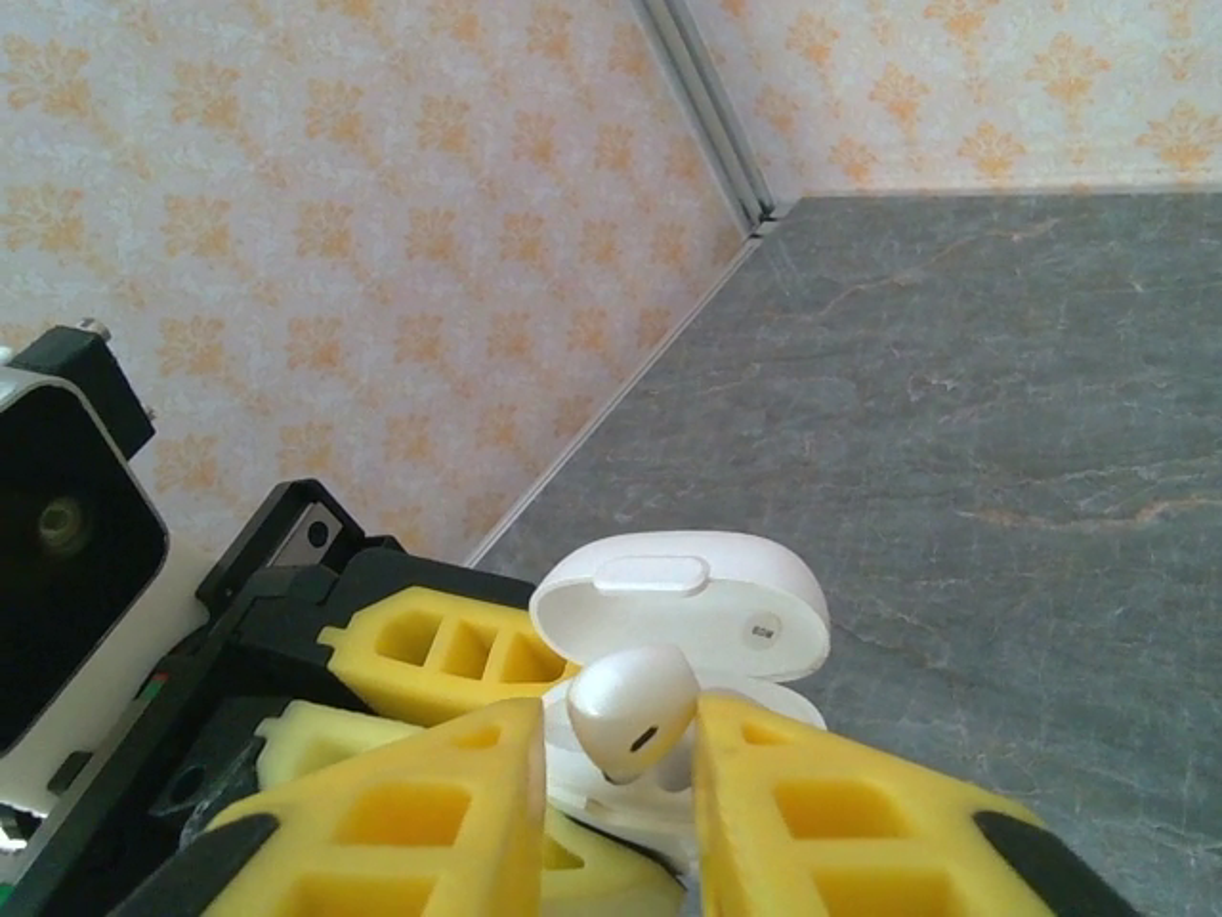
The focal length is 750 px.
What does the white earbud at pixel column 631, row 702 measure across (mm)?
17 mm
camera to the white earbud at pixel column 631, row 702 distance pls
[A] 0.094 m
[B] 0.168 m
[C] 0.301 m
A
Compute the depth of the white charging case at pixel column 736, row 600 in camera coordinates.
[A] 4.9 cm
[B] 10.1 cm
B
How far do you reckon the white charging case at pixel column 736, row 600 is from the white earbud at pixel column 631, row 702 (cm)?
2.0 cm
